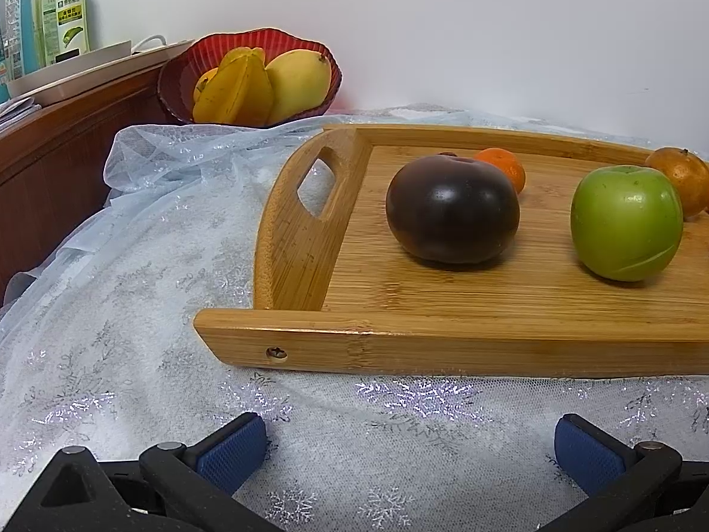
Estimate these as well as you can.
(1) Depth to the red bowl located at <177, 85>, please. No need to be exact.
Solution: 42 cm.
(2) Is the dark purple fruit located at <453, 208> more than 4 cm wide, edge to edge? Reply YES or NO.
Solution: YES
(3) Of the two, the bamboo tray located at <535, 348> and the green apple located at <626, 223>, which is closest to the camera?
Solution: Closer: the bamboo tray
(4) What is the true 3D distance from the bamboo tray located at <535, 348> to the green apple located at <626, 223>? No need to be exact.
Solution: Around 8 cm.
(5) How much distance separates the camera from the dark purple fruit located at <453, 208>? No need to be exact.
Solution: Roughly 19 cm from the viewpoint.
